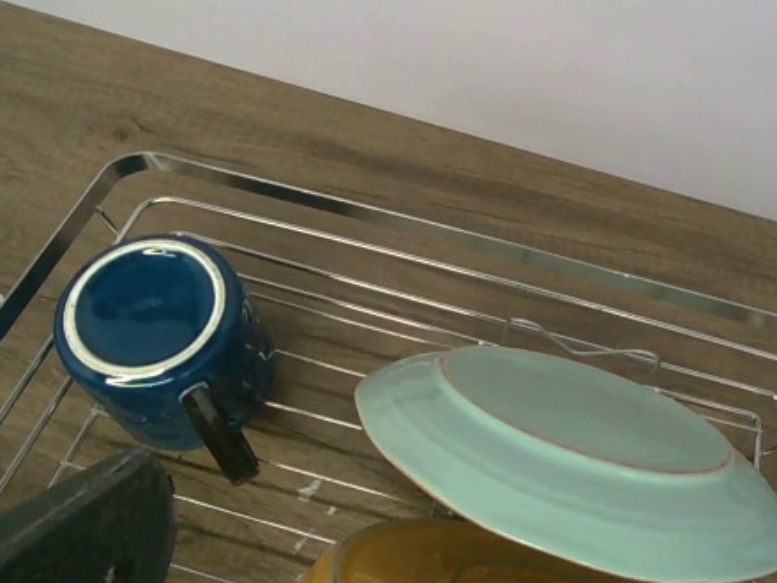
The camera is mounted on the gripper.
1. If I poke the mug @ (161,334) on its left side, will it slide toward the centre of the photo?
Yes
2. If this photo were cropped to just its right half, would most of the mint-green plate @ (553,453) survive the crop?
Yes
